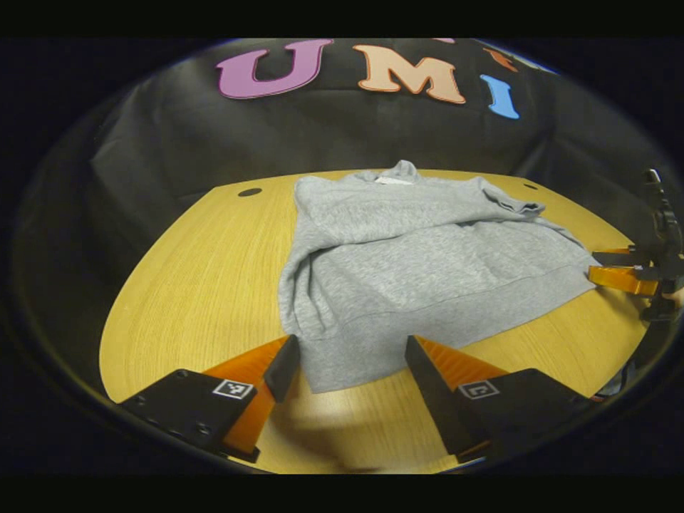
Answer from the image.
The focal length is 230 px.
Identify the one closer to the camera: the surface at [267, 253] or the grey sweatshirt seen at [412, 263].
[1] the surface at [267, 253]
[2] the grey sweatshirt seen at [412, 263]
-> [2]
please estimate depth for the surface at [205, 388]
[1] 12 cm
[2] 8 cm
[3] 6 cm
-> [3]
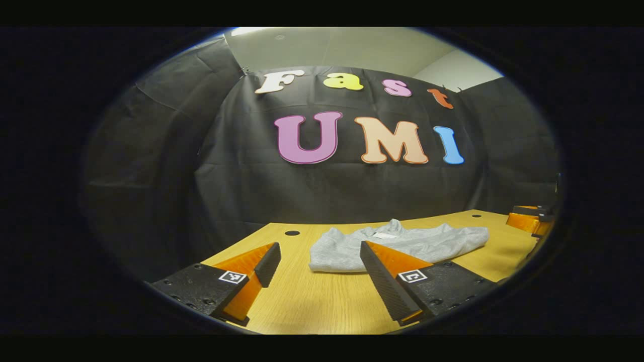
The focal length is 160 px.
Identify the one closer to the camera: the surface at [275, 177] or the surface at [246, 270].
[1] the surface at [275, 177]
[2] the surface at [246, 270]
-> [2]
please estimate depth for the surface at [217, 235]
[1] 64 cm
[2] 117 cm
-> [1]
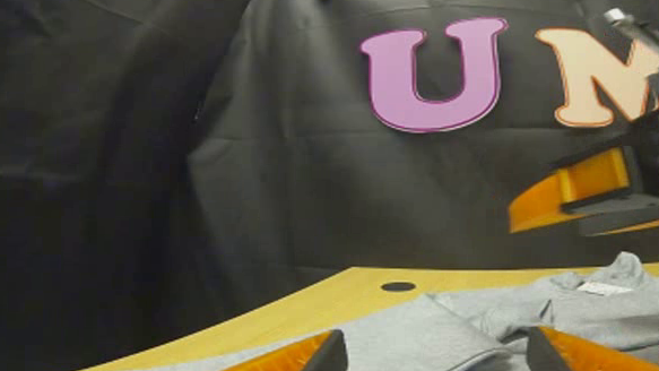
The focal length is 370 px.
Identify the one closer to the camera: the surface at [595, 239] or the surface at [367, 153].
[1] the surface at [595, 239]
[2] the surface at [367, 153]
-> [1]
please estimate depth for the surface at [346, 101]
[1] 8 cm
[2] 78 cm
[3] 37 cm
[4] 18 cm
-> [2]
